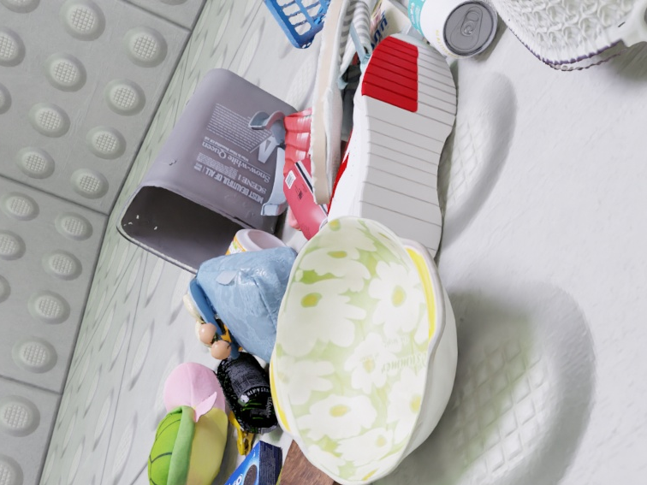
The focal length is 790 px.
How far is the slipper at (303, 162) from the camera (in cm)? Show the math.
Edge pixels: (339, 59), (304, 236)
Actual size across the view ≈ 21.2 cm
Size in the image = √((339 - 304)² + (236 - 59)²) = 180 px
Distance = focal length · actual size / size in the image = 790 · 21.2 / 180 = 93.0 cm
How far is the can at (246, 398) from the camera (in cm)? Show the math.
Edge pixels: (232, 356), (263, 433)
Actual size across the view ≈ 8.9 cm
Size in the image = √((263 - 232)² + (433 - 356)²) = 83 px
Distance = focal length · actual size / size in the image = 790 · 8.9 / 83 = 84.7 cm
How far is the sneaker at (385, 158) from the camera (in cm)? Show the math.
Edge pixels: (425, 44), (386, 227)
Actual size across the view ≈ 16.3 cm
Size in the image = √((425 - 386)² + (227 - 44)²) = 187 px
Distance = focal length · actual size / size in the image = 790 · 16.3 / 187 = 68.9 cm
